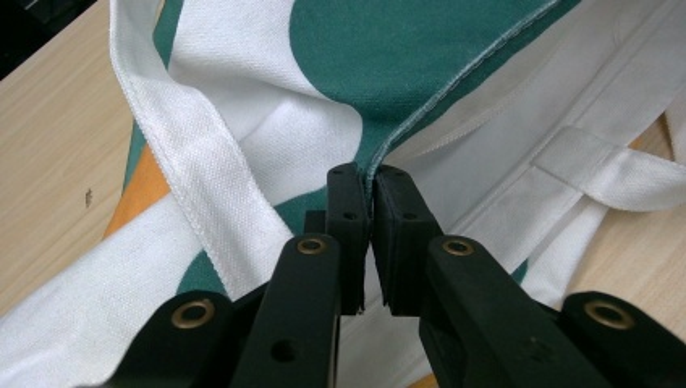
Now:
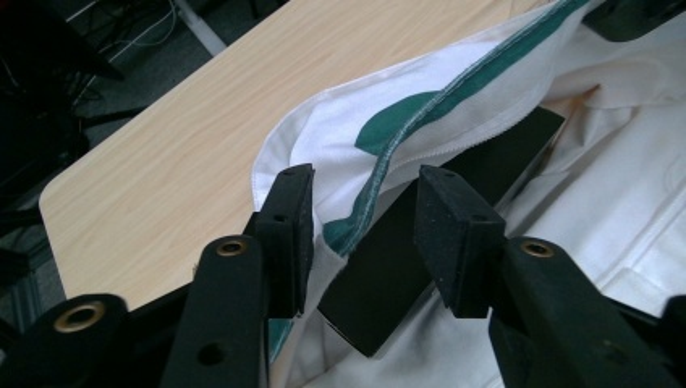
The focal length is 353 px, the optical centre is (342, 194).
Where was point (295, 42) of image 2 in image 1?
out of view
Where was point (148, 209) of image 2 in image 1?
[43, 140]
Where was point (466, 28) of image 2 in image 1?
out of view
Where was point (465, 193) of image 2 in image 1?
on the gripper
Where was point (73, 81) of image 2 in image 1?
hidden
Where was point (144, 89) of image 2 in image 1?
hidden
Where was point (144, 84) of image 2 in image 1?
hidden
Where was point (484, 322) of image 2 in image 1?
hidden
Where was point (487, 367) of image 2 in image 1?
hidden
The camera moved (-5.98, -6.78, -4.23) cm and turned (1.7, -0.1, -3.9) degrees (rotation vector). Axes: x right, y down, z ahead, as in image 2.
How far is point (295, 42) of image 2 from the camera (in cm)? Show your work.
Same point in image 1: out of view, so can't triangulate
Depth by eye ≈ 39.4 cm
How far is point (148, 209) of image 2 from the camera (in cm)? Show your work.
Same point in image 1: (43, 140)
Lens distortion: small
With the camera's turn undone = (43, 140) rotated by (-1.7, 0.1, 3.9) degrees = (50, 131)
Shift in x = 50 − 148 = -98 px
Pixels from centre = 50 − 342 = -292 px
Depth = (focal length × move right − pixels from centre × move ahead) / shift = (353 × (-5.98) − (-292) × (-4.23)) / (-98) = (-2110.94 − 1235.16) / (-98) = -3346.1 / (-98) = 34.1 cm
